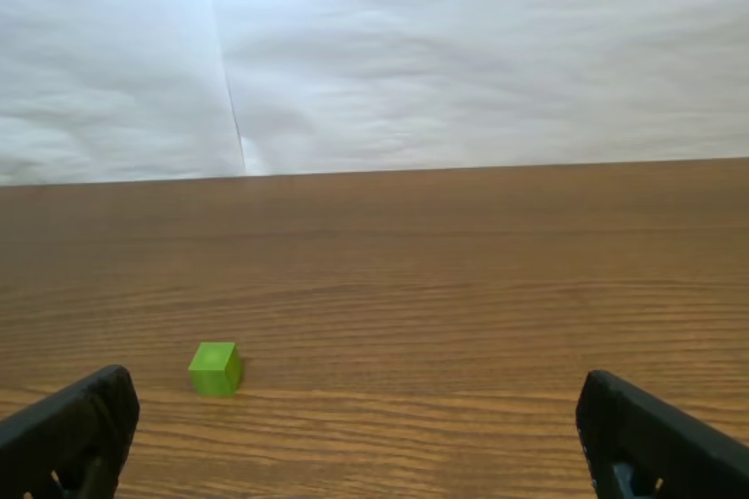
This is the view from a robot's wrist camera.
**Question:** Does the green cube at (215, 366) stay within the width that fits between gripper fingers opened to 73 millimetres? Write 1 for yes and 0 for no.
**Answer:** 1

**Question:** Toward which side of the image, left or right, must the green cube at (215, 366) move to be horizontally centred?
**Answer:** right

